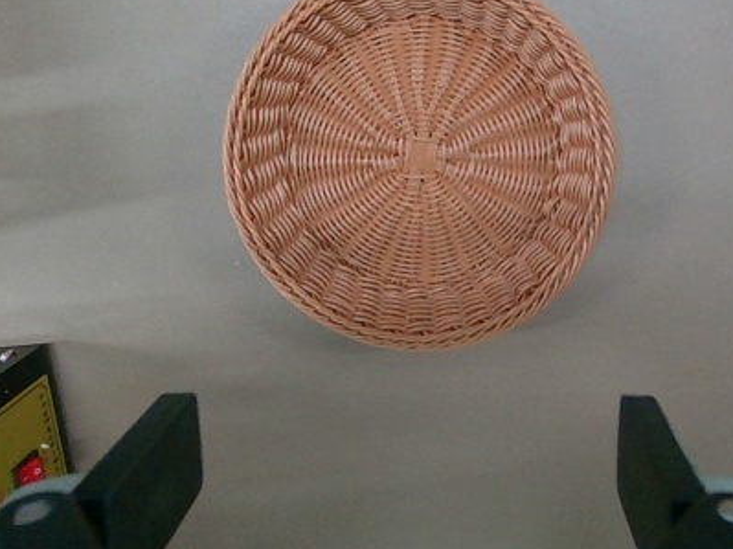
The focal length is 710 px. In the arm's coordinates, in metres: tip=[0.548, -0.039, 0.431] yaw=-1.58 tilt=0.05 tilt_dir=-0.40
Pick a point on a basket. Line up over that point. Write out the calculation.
Basket: pixel (419, 151)
Spot straight below the gripper: (440, 181)
Error right in the image ~ -0.016 m
Error up in the image ~ 0.025 m
Image right, in the arm's axes = (cos(yaw), sin(yaw)) = (cos(-1.58), sin(-1.58)) = (-0.009, -1.000)
Image up, in the arm's axes = (-sin(yaw), cos(yaw)) = (1.000, -0.009)
Move = error right * image right + error up * image up = -0.016 * (-0.009, -1.000) + 0.025 * (1.000, -0.009) = (0.025, 0.016) m
New position = tip + move = (0.548, -0.039) + (0.025, 0.016) = (0.573, -0.023) m
Distance to move = sqrt(0.025**2 + 0.016**2) = 0.030 m
Already lined up (within 0.02 m)? 0.030 >= 0.02, so no
